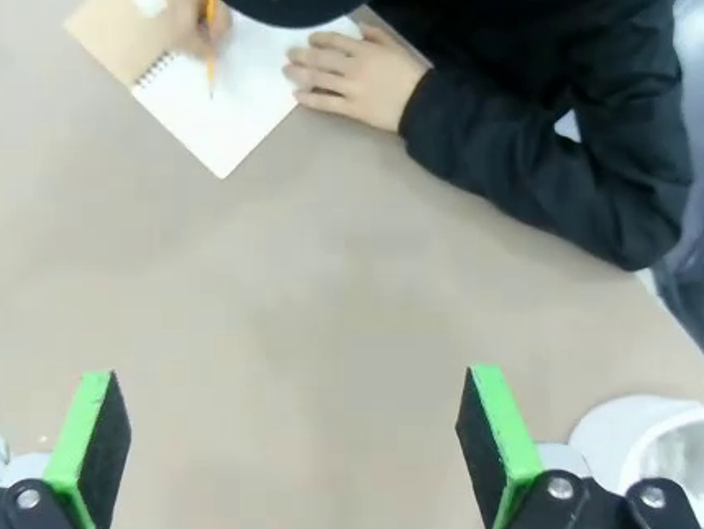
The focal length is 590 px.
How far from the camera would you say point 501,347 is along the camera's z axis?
21.38 inches

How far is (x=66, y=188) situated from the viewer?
56.8 cm

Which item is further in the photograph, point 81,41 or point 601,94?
point 81,41

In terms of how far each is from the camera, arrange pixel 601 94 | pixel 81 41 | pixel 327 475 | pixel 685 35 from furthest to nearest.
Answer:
pixel 685 35 → pixel 81 41 → pixel 327 475 → pixel 601 94

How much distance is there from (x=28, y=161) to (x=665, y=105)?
2.072 ft

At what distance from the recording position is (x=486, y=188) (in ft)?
1.72

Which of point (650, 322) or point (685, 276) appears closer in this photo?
point (650, 322)

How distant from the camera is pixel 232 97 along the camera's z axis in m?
0.57

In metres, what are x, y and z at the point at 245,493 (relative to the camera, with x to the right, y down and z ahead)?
(-0.101, 0.219, 0.534)

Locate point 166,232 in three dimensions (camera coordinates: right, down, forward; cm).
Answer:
(-18.0, -3.0, 56.1)

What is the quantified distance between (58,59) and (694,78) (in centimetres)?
164.7

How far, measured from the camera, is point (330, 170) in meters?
0.56

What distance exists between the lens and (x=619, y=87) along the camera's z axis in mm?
458

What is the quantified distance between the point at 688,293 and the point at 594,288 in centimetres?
99.5

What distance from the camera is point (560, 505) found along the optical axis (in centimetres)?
8.9

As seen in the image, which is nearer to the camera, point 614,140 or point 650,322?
point 614,140

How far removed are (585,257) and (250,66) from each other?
38.3cm

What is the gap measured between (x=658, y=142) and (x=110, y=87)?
54.1cm

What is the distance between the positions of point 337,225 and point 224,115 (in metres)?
0.16

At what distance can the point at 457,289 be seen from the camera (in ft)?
1.80

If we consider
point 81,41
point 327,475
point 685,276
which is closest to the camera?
point 327,475

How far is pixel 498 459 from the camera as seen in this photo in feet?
0.35

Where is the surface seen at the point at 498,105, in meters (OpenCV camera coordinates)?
(0.131, -0.141, 0.510)
